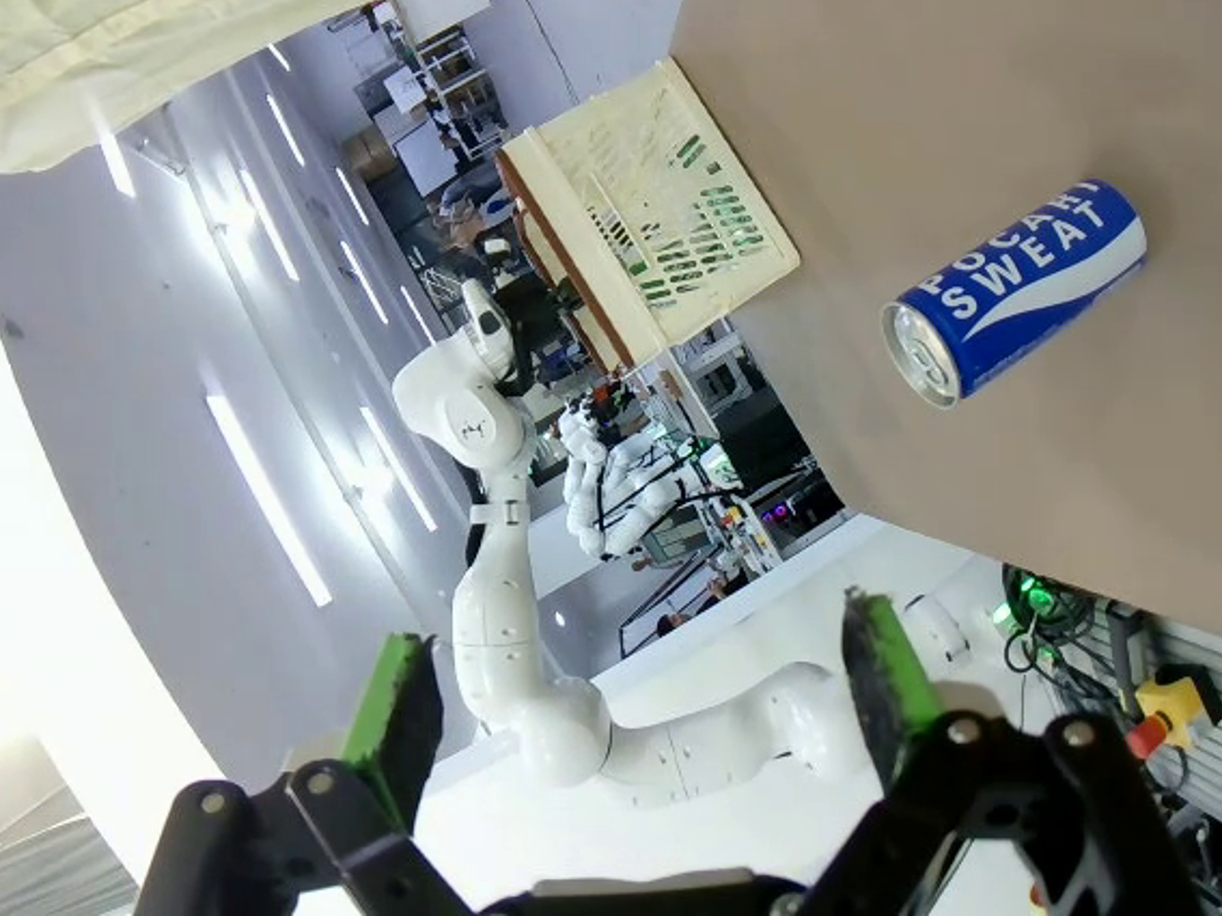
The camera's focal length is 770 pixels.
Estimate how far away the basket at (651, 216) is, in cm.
76.1
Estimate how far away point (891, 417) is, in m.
0.761
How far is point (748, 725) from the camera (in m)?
0.904
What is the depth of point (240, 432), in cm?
331.6
